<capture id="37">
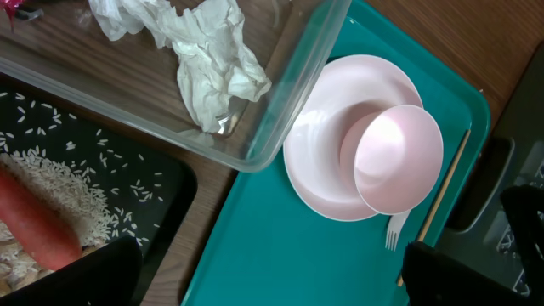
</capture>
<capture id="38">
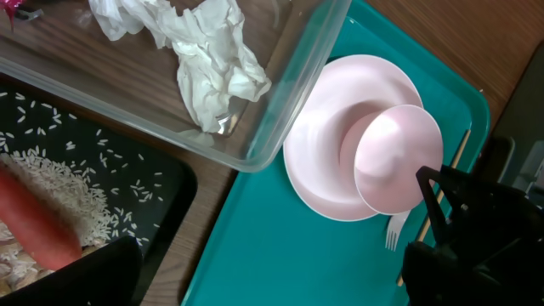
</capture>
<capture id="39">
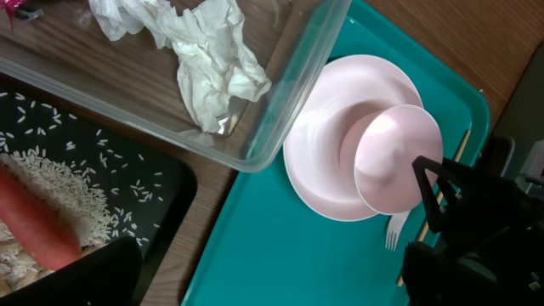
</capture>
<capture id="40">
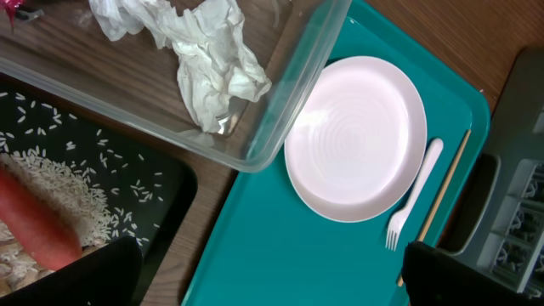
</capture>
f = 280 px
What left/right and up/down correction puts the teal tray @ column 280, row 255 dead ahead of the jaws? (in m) 0.010 metres to the right and 0.178 metres down
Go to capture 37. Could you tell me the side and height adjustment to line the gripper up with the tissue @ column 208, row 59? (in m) 0.059 metres to the left and 0.039 metres up
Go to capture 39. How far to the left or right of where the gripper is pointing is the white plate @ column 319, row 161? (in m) 0.053 metres to the right
